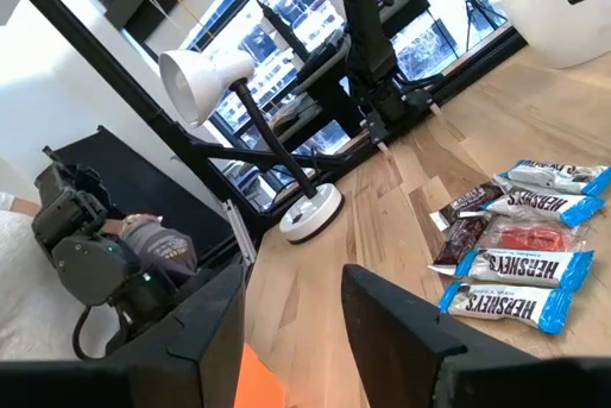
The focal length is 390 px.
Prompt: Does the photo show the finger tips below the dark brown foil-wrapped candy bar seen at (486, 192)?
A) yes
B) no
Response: A) yes

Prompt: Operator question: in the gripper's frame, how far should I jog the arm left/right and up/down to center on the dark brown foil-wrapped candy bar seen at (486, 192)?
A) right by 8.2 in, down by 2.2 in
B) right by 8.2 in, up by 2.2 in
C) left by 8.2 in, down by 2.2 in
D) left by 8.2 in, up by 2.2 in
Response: A) right by 8.2 in, down by 2.2 in

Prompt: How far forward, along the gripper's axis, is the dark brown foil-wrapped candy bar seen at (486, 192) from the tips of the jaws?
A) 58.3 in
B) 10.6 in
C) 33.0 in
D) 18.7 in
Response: B) 10.6 in

